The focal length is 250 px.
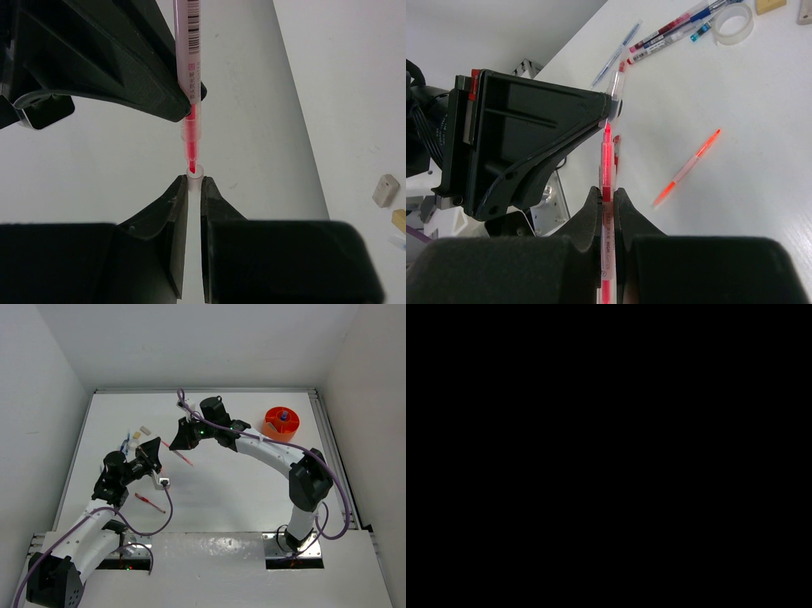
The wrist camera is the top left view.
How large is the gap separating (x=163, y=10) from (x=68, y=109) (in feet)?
1.747

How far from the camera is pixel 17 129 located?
66.5 cm

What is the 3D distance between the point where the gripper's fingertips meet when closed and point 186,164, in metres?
0.498

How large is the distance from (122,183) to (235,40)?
47.4 centimetres

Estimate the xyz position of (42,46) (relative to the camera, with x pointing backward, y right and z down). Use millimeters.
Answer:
(-124, -83, -56)

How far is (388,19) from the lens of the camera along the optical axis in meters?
0.259

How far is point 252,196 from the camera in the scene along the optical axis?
664 mm

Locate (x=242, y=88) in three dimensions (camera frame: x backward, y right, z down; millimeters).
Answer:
(-638, 97, -173)

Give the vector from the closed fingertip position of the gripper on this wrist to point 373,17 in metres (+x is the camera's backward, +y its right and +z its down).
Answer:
(-0.130, 0.198, -0.174)

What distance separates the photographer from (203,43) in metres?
0.634

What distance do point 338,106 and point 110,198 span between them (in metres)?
0.576

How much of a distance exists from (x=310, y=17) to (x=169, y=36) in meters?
0.397

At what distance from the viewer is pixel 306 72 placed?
0.484 m

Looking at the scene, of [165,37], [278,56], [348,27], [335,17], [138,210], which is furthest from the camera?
[138,210]

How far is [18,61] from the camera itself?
124 millimetres

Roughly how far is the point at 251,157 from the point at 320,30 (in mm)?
339

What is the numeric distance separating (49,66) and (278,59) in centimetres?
59.5

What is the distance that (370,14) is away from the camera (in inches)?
11.11

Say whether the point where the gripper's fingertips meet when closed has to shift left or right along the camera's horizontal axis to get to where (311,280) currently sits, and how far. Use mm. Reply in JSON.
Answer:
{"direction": "right", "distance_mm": 19}

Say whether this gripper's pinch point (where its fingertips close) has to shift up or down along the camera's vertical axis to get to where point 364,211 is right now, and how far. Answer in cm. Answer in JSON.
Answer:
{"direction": "down", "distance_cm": 7.8}

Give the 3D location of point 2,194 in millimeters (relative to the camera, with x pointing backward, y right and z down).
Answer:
(-680, -561, 108)

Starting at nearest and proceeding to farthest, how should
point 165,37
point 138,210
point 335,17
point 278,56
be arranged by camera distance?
point 165,37
point 335,17
point 278,56
point 138,210

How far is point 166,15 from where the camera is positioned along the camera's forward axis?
63.3 cm

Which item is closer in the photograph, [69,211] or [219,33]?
[219,33]

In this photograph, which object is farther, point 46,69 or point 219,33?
point 219,33

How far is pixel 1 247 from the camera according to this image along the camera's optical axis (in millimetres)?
33

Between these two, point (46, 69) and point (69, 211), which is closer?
point (46, 69)
